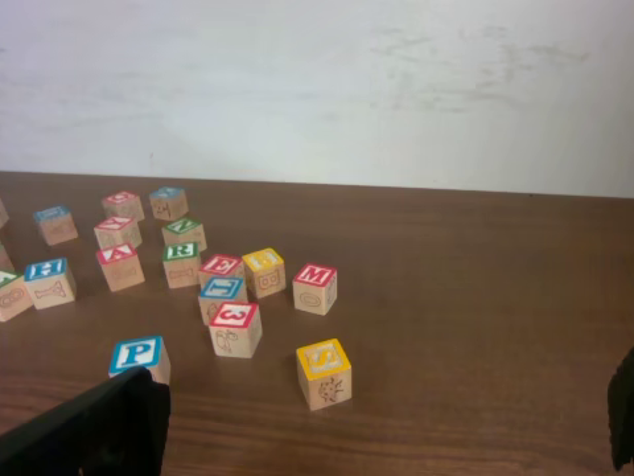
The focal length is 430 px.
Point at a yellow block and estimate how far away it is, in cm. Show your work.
Pixel: (321, 356)
Edge pixels: (303, 365), (344, 351)
Apparent span = sqrt((344 - 303)^2 + (365 - 351)^2) = 43 px
Physical span: about 3.0 cm
Depth = focal length * physical span / apparent span = 430 * 3.0 / 43 = 30.0 cm
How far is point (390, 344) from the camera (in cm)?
34.9
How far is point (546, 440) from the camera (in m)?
0.28
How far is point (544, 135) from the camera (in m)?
0.58
